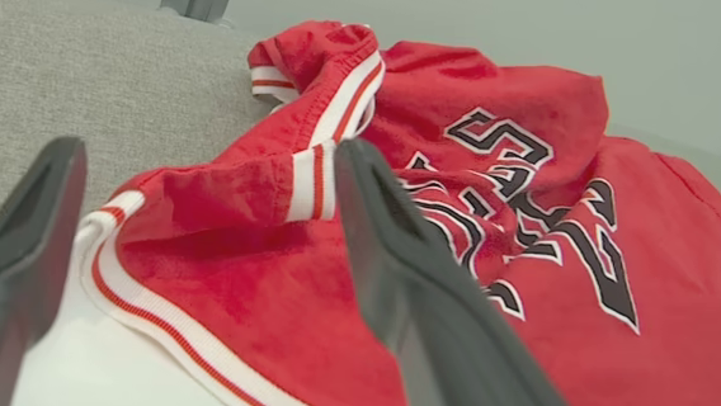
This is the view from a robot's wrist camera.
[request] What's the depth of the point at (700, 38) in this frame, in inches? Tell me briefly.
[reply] Along the camera's viewing axis, the point at (700, 38) is 39.2 in out.
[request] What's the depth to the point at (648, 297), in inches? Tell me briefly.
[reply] Along the camera's viewing axis, the point at (648, 297) is 13.5 in out.
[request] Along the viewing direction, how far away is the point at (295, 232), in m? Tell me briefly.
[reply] In this image, the depth of the point at (295, 232) is roughly 0.237 m.
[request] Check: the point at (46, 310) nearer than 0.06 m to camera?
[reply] No.
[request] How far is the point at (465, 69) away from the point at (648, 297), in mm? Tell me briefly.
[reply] Between the point at (465, 69) and the point at (648, 297), the distance is 139 mm.
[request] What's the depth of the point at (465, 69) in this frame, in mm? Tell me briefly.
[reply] In camera coordinates, the point at (465, 69) has a depth of 321 mm.
